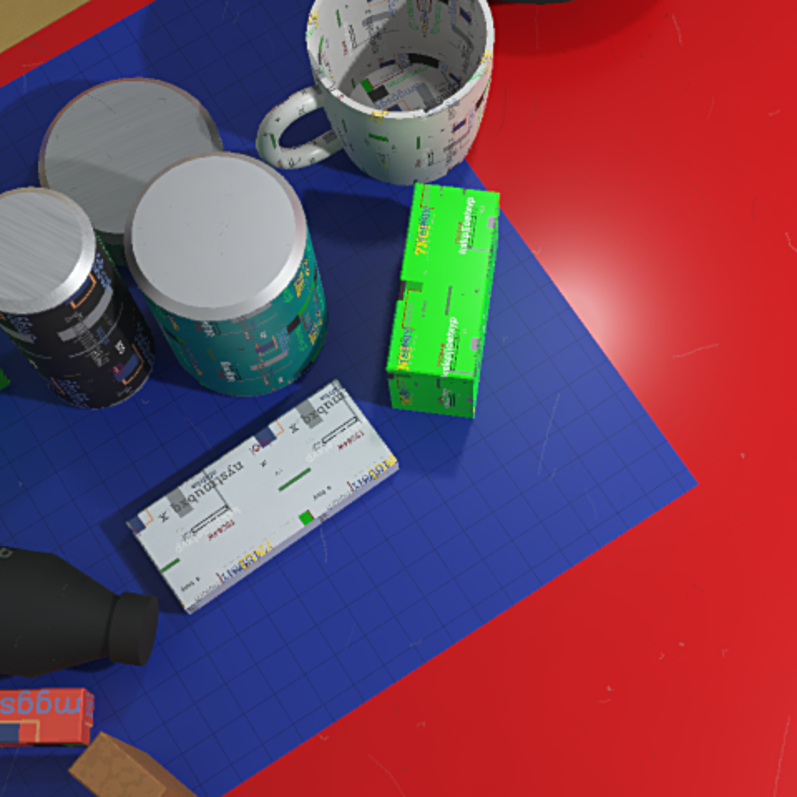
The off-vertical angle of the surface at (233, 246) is 90°.
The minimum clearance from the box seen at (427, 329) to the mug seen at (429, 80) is 19 millimetres.
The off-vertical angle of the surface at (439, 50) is 8°.
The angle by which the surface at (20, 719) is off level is 0°.
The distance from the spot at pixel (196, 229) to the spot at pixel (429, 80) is 187 millimetres.
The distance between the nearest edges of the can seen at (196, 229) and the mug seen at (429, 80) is 27 millimetres.
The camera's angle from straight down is 17°.
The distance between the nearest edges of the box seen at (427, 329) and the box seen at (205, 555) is 14 millimetres.
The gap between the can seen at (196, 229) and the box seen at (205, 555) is 13 millimetres.
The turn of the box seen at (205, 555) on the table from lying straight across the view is 35°.
